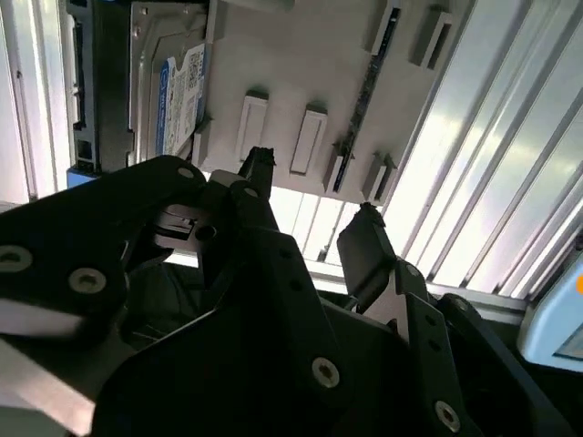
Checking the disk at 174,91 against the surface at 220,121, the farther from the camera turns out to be the surface at 220,121.
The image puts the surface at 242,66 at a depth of 26.6cm.
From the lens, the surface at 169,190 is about 9.5cm away.
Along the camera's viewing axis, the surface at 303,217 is 34.5cm out.
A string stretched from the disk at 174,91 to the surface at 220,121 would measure 10.0cm.
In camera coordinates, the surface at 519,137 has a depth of 30.3cm.
